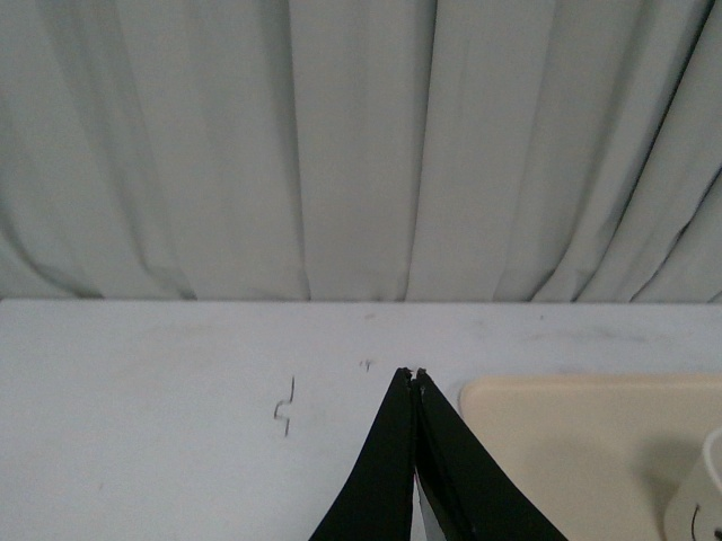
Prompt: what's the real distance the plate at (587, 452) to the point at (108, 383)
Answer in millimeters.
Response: Roughly 465 mm in a straight line.

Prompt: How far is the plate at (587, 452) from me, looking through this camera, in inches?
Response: Approximately 15.5 in.

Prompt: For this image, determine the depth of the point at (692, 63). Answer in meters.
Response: Roughly 0.384 m from the viewpoint.

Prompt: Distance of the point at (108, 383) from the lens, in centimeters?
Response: About 46.0 cm.

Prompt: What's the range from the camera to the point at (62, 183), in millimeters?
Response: Its depth is about 449 mm.

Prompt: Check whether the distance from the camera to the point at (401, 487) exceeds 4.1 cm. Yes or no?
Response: Yes

